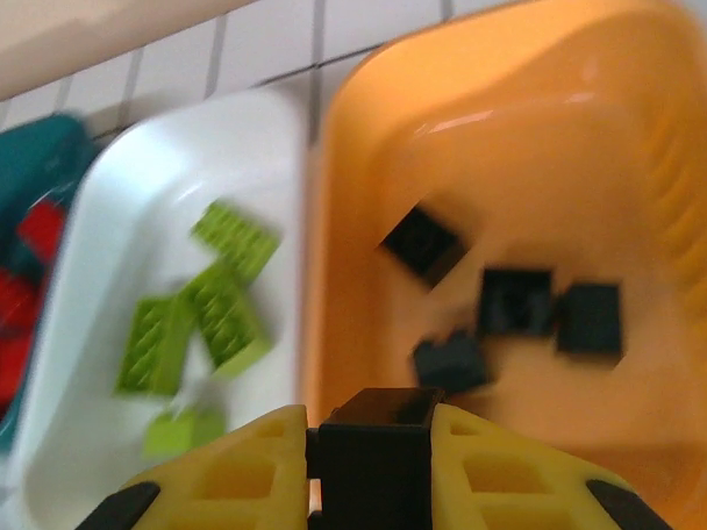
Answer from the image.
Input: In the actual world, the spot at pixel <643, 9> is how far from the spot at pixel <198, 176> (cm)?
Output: 27.6
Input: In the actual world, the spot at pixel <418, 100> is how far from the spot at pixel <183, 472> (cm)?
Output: 23.6
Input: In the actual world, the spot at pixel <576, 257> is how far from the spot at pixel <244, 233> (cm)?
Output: 19.5
